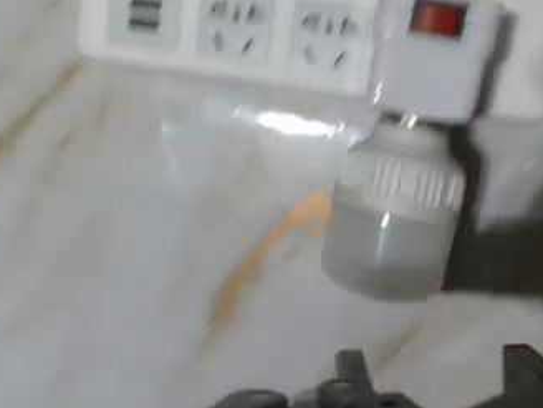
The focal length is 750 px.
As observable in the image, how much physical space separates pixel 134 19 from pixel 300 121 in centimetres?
9.1

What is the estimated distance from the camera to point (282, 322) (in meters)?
0.38

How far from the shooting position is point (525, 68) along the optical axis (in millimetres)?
315

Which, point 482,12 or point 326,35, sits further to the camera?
point 326,35

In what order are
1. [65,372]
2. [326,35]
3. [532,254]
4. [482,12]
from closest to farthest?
[482,12]
[326,35]
[532,254]
[65,372]

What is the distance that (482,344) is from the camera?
1.184 ft

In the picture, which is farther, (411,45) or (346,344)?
(346,344)

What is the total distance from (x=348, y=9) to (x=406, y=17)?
0.225 feet

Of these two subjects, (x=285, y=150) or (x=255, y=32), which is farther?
(x=285, y=150)

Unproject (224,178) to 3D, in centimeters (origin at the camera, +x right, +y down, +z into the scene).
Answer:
(-2.4, -1.3, 37.6)

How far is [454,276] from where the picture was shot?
0.36m

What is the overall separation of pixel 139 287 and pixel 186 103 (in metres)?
0.10

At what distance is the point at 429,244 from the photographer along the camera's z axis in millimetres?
272

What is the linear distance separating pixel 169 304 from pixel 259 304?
4.7 centimetres

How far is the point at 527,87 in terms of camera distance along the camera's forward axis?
1.037 ft

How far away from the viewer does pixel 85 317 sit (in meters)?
0.40

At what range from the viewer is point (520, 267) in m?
0.35

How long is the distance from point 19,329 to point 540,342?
269 millimetres

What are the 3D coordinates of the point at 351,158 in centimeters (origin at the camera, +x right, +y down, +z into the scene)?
(3.0, -1.7, 27.9)

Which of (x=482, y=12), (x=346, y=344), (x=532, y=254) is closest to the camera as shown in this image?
(x=482, y=12)

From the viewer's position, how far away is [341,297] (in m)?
0.37

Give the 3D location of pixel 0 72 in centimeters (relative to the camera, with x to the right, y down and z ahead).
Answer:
(-13.8, -6.8, 39.1)

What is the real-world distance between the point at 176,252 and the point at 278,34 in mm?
126
